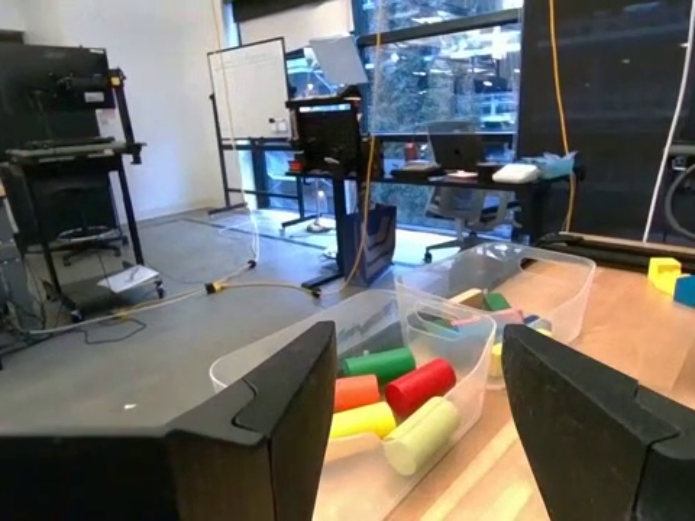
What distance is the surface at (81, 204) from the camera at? 3.01 meters
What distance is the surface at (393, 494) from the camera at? 0.31 meters
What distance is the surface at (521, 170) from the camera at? 1.97 meters
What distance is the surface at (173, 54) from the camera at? 4.48 meters
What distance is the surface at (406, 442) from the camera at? 0.32 meters
